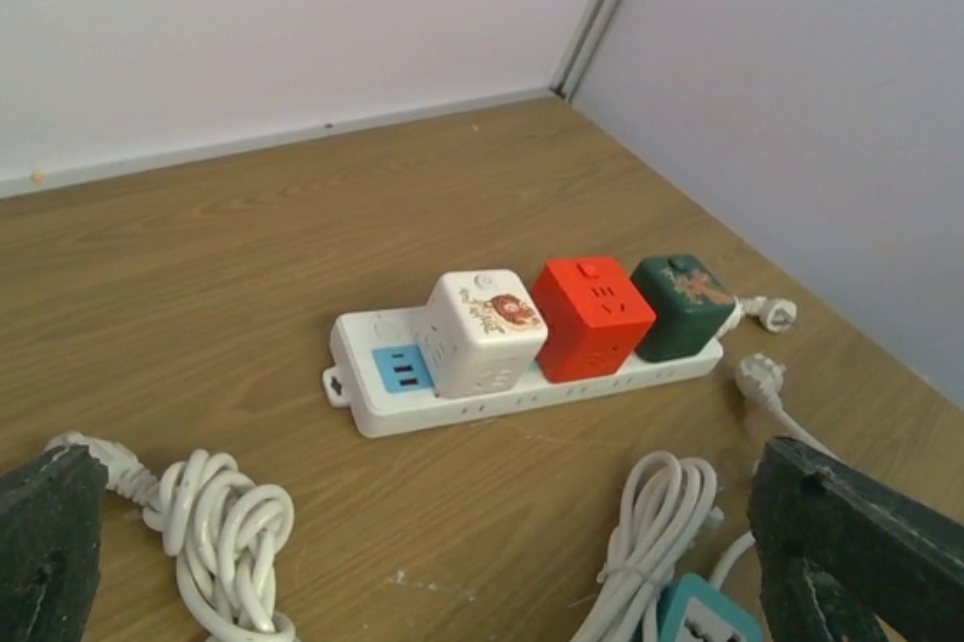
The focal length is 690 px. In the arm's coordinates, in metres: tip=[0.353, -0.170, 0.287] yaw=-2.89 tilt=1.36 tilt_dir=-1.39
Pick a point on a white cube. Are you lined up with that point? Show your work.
White cube: at (478, 327)
Where the gripper would land if lowered straight down: below the image
Error right in the image ≈ 0.086 m
Error up in the image ≈ 0.219 m
Image right, in the arm's axes = (cos(yaw), sin(yaw)) = (cos(-2.89), sin(-2.89)) = (-0.969, -0.249)
Image up, in the arm's axes = (-sin(yaw), cos(yaw)) = (0.249, -0.969)
Move = error right * image right + error up * image up = 0.086 * (-0.969, -0.249) + 0.219 * (0.249, -0.969) = (-0.029, -0.234) m
Goal = tip + move = (0.353, -0.170) + (-0.029, -0.234) = (0.324, -0.404) m
Distance to move = sqrt((-0.029)^2 + (-0.234)^2) = 0.236 m
Lined up (within 0.02 m)? 0.236 >= 0.02, so no
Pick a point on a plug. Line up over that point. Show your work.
Plug: at (698, 616)
Where the gripper would land if lowered straight down: below the image
Error right in the image ≈ 0.224 m
Error up in the image ≈ 0.104 m
Image right, in the arm's axes = (cos(yaw), sin(yaw)) = (cos(-2.89), sin(-2.89)) = (-0.969, -0.249)
Image up, in the arm's axes = (-sin(yaw), cos(yaw)) = (0.249, -0.969)
Move = error right * image right + error up * image up = 0.224 * (-0.969, -0.249) + 0.104 * (0.249, -0.969) = (-0.191, -0.157) m
Goal = tip + move = (0.353, -0.170) + (-0.191, -0.157) = (0.162, -0.327) m
Distance to move = sqrt((-0.191)^2 + (-0.157)^2) = 0.247 m
Lined up to begin with (within 0.02 m)? 0.247 >= 0.02, so no
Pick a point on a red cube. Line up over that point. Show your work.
Red cube: at (599, 317)
Where the gripper would land if lowered straight down: below the image
Error right in the image ≈ 0.167 m
Error up in the image ≈ 0.249 m
Image right, in the arm's axes = (cos(yaw), sin(yaw)) = (cos(-2.89), sin(-2.89)) = (-0.969, -0.249)
Image up, in the arm's axes = (-sin(yaw), cos(yaw)) = (0.249, -0.969)
Move = error right * image right + error up * image up = 0.167 * (-0.969, -0.249) + 0.249 * (0.249, -0.969) = (-0.100, -0.283) m
Goal = tip + move = (0.353, -0.170) + (-0.100, -0.283) = (0.253, -0.453) m
Distance to move = sqrt((-0.100)^2 + (-0.283)^2) = 0.300 m
Lined up to begin with (within 0.02 m)? 0.300 >= 0.02, so no
